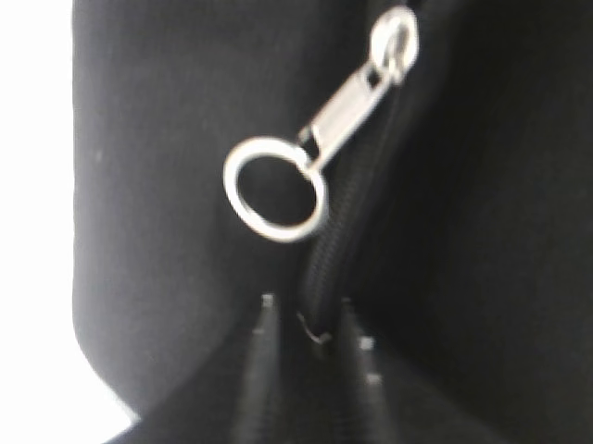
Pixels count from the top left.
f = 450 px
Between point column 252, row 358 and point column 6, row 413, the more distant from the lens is point column 6, row 413.
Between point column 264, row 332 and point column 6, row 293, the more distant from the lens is point column 6, row 293.
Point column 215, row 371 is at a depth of 81 mm.
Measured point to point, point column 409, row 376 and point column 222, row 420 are 33 mm apart.
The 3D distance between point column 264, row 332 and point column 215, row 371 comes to 17 mm.
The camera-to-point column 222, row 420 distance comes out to 66 mm.
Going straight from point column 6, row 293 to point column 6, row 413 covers 46 mm.
